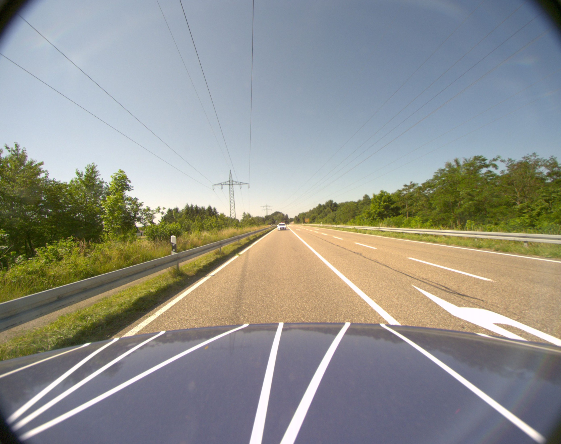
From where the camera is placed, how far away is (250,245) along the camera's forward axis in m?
14.4

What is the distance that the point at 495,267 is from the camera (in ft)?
20.7

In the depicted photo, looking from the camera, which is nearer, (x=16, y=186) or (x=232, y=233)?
(x=16, y=186)

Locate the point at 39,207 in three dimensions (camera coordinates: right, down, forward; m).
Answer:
(-16.12, -1.08, 13.13)

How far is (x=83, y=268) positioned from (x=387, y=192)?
35.8 meters

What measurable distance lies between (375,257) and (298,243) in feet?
23.3

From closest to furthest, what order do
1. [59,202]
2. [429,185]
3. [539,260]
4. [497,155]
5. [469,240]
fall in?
[539,260]
[469,240]
[59,202]
[497,155]
[429,185]

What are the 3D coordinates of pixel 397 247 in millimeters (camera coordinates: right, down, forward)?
(6544, 1333, 11145)

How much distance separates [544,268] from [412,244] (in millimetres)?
6295

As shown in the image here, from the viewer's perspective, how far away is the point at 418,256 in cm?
840

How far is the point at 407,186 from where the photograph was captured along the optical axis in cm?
2953

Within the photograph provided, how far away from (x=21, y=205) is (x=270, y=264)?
17.3m

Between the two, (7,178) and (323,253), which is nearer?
(323,253)

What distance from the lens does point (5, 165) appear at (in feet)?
40.3

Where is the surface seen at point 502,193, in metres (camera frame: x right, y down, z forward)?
(23.20, -3.27, 20.71)

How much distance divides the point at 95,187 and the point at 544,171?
118 feet

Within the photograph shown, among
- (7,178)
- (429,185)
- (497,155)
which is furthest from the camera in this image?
(429,185)

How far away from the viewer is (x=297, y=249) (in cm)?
1190

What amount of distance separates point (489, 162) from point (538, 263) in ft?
65.1

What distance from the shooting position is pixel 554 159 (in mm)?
15306

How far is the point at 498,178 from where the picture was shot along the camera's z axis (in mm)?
17405

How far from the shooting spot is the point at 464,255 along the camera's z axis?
842 cm

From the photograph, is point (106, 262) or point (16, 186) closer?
point (106, 262)
